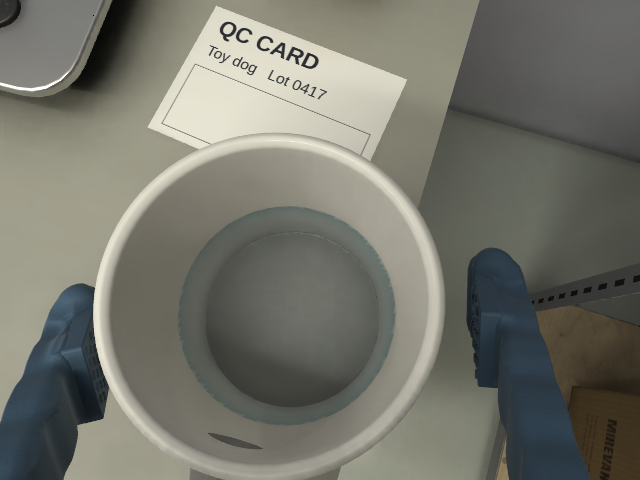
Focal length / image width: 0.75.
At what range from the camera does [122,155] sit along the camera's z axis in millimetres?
221

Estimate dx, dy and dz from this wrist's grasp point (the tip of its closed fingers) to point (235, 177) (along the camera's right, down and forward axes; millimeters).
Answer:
(-12, -40, -43)

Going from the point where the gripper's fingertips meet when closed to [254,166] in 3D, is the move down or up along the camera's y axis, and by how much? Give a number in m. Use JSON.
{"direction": "up", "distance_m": 0.043}

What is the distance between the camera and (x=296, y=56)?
9.03 inches

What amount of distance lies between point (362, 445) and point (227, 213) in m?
0.083

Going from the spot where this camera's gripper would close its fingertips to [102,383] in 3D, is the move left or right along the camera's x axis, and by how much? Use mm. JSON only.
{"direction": "left", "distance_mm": 55}

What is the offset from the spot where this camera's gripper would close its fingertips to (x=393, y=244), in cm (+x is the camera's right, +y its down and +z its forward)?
(3.1, -2.2, -4.0)

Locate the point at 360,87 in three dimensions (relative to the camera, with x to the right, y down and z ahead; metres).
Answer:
(0.019, -0.071, 0.225)

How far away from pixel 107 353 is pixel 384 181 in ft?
0.241

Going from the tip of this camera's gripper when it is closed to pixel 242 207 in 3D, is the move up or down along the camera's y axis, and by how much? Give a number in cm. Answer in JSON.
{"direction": "up", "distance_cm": 3.4}

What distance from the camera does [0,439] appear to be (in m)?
0.104

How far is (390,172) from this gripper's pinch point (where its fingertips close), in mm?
80

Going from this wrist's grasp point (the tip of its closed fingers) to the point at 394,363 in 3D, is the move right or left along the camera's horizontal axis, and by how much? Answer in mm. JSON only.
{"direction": "right", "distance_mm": 31}

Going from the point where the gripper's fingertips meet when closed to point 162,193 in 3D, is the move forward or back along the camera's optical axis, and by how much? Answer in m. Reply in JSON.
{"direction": "back", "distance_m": 0.058}

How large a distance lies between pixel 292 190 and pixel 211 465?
7.9 cm

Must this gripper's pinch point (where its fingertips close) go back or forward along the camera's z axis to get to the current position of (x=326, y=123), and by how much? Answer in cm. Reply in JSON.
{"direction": "forward", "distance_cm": 4.7}

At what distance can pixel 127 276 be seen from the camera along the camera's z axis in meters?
0.119

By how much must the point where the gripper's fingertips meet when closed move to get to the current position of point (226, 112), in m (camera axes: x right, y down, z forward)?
(-0.032, -0.082, 0.049)

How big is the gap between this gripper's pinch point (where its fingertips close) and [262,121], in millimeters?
92

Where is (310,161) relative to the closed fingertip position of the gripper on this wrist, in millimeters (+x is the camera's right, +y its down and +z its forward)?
(8, -43, -51)
